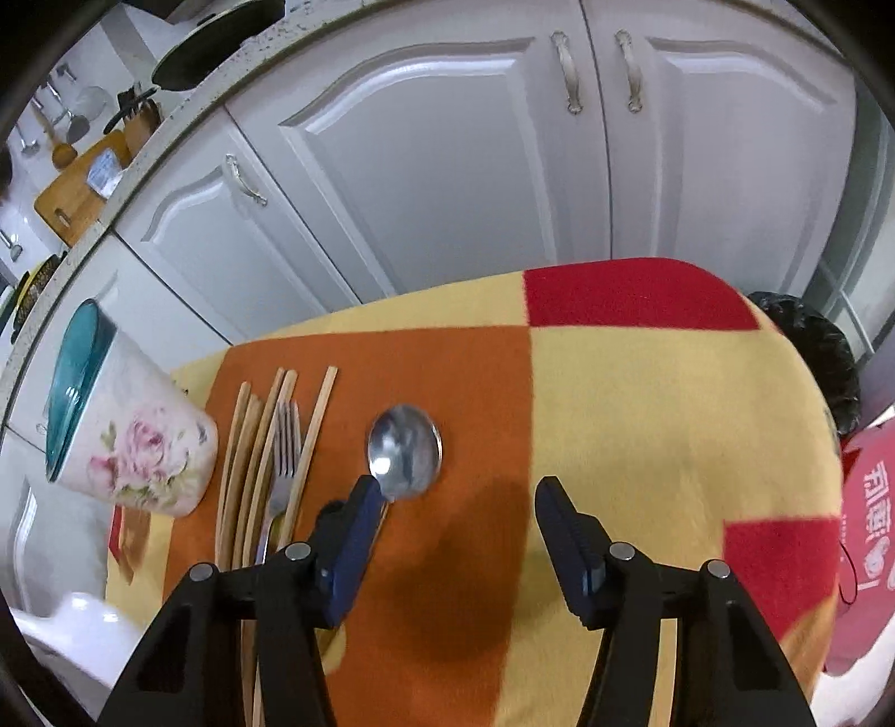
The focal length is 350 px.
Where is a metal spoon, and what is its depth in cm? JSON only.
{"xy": [405, 440], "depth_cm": 14.1}
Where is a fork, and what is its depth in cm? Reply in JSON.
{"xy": [287, 435], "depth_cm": 18.5}
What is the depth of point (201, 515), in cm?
18.7
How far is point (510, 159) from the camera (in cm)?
34.7
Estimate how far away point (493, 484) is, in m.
0.14
